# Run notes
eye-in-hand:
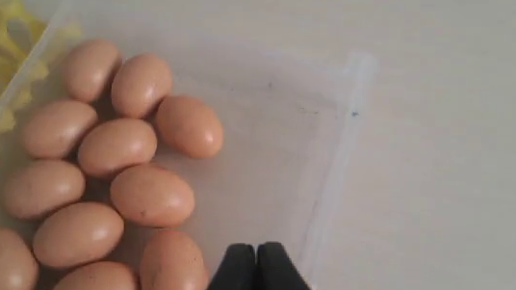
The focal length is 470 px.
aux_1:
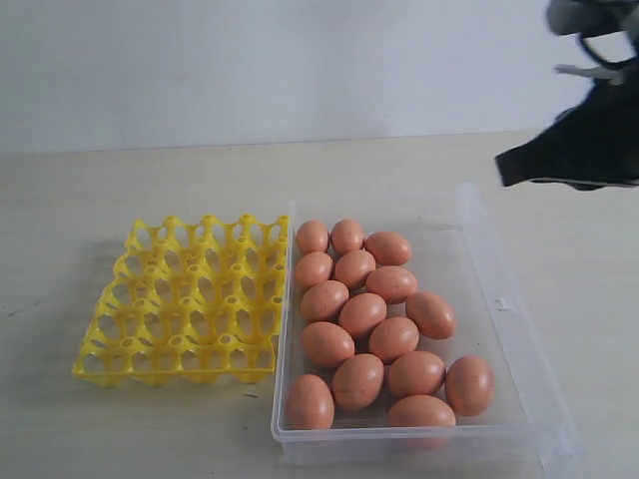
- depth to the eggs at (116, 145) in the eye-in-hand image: 33.4 centimetres
